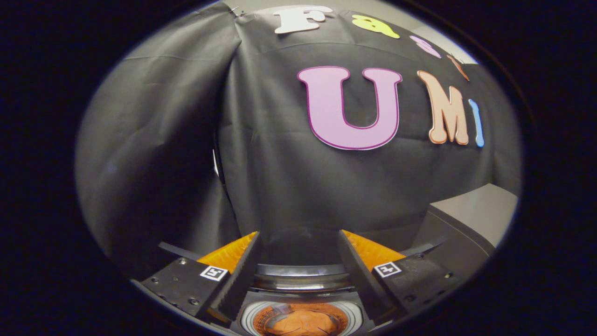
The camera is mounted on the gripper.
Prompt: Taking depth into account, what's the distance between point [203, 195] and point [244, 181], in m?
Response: Estimated: 0.121 metres.

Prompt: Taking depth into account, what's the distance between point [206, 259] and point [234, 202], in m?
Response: Estimated: 0.296 metres.

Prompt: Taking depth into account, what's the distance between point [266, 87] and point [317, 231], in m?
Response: Estimated: 0.426 metres.

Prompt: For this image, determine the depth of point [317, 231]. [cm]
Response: The depth is 36.8 centimetres.

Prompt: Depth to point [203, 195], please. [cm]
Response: It's roughly 32.3 centimetres from the lens.

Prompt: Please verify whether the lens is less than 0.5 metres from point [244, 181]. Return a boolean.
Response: true

